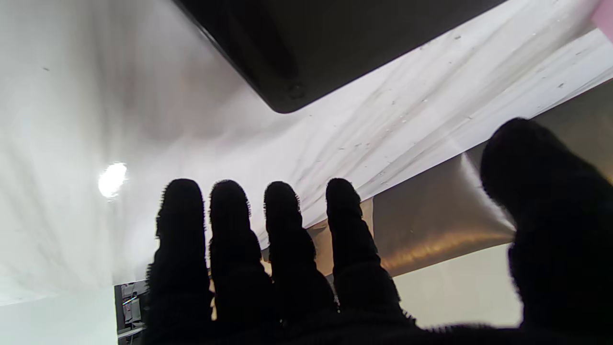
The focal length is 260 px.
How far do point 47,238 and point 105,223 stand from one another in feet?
0.165

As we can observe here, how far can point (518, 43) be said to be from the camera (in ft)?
0.741

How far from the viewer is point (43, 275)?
0.327m

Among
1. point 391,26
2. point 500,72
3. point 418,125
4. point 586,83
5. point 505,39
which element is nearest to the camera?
point 391,26

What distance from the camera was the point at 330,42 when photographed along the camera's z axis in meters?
0.149

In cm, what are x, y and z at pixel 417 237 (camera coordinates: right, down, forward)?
(23.1, 13.1, 53.5)

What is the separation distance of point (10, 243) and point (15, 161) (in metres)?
0.143

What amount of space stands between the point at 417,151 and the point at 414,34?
26.7 centimetres

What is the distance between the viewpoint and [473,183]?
510 mm

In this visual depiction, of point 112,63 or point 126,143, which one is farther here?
point 126,143

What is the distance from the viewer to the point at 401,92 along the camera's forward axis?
0.232 metres

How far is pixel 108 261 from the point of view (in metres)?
0.361

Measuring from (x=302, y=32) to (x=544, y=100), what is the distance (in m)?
0.465

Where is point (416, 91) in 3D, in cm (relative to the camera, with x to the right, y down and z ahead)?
(10.2, -7.5, 23.9)

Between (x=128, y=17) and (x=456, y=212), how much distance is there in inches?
22.36

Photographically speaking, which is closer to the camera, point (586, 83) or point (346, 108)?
point (346, 108)

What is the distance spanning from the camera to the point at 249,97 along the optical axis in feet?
0.567

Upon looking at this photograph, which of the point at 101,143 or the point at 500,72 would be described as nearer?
the point at 101,143

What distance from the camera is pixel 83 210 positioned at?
226mm

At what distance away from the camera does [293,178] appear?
1.061 feet

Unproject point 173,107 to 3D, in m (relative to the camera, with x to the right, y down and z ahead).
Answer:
(-0.080, -0.040, 0.158)

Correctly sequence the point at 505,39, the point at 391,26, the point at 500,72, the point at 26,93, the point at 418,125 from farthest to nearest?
1. the point at 418,125
2. the point at 500,72
3. the point at 505,39
4. the point at 391,26
5. the point at 26,93

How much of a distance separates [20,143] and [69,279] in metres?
0.339
